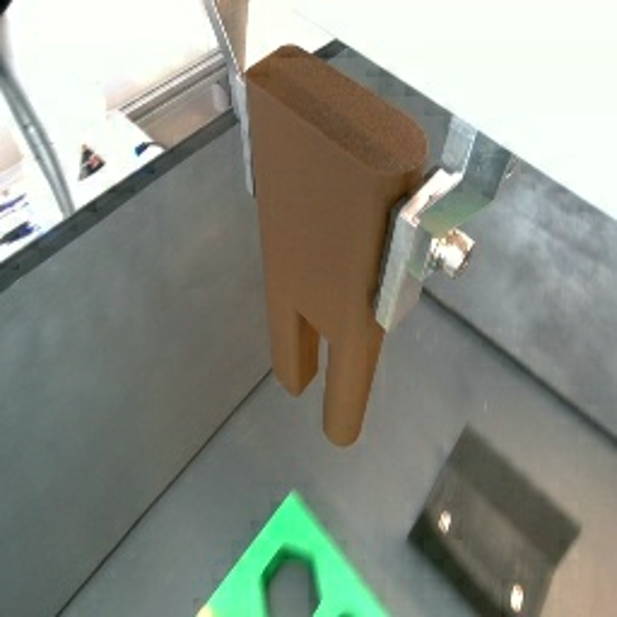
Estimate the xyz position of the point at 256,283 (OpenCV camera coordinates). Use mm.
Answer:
(-54, -25, 458)

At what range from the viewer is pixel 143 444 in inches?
15.24

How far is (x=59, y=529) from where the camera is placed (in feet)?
1.135

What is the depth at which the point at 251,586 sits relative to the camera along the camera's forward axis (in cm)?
31.8

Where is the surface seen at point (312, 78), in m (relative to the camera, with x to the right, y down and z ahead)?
(0.004, -0.058, 0.125)

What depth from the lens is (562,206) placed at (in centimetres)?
45.1

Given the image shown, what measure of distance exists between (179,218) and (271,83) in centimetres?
30.8

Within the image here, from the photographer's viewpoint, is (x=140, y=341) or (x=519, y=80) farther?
(x=140, y=341)

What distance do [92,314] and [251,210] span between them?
19.3cm

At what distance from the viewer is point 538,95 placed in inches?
2.50

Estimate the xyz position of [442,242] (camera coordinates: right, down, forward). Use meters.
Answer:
(0.039, -0.014, 0.105)

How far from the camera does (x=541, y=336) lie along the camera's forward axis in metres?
0.459

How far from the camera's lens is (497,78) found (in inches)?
2.65

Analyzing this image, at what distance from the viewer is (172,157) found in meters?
0.417

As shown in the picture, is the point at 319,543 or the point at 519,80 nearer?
the point at 519,80

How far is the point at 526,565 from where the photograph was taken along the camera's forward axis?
364 mm

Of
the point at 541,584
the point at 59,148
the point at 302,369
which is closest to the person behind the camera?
the point at 302,369

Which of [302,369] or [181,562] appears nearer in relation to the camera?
[302,369]

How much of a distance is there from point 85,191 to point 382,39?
0.504m

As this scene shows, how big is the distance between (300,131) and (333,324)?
6.3 centimetres

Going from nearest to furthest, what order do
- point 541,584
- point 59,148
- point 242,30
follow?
point 242,30 < point 541,584 < point 59,148

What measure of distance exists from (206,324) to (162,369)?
0.195 ft

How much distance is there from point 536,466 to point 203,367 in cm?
38.1
